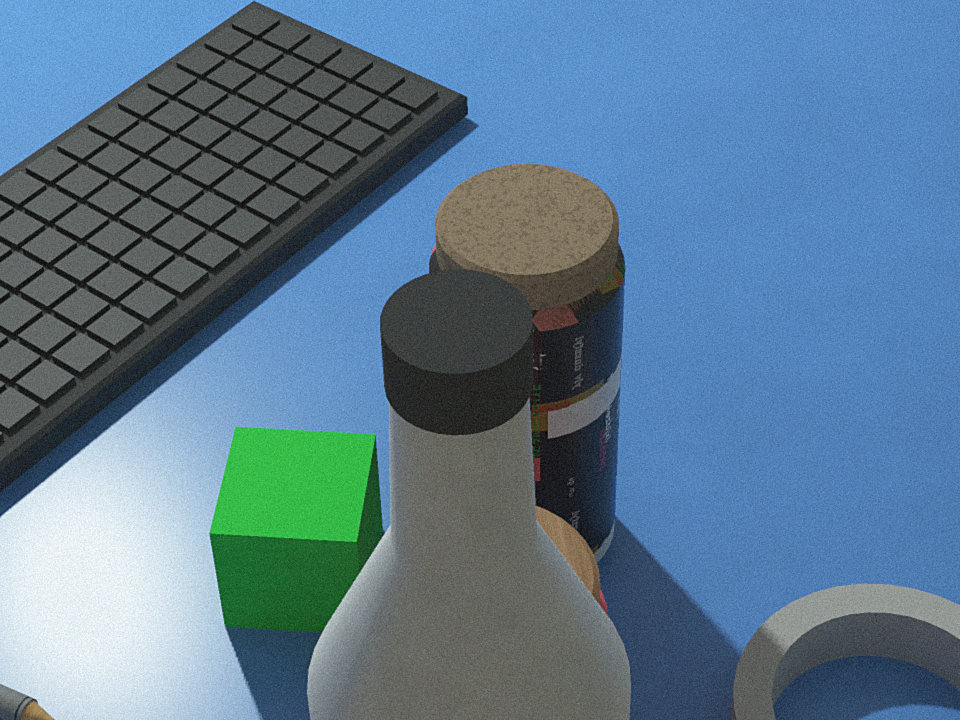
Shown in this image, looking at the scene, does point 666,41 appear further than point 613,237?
Yes

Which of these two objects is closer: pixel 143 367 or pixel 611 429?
pixel 611 429

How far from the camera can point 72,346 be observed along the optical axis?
0.812 m

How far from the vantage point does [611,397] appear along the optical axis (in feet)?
2.265

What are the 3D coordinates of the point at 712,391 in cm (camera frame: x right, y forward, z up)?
(9.2, 81.2, -1.2)

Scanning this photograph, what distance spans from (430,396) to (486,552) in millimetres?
47

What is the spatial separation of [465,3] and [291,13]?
8.5 centimetres

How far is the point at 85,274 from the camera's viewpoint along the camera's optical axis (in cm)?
84.3

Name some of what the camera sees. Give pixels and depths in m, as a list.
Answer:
- keyboard (185,207): 0.877 m

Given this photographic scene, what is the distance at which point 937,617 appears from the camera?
2.292ft

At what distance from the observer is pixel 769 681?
681 millimetres

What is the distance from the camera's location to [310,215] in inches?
34.35

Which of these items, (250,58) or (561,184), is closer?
(561,184)

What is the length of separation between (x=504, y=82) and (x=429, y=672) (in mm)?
553

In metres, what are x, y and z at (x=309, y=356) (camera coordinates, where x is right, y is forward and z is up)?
(-0.069, 0.830, 0.001)

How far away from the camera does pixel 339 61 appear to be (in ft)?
3.103

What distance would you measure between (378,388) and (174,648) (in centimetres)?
14.5

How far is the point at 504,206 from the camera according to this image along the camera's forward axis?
65.9cm
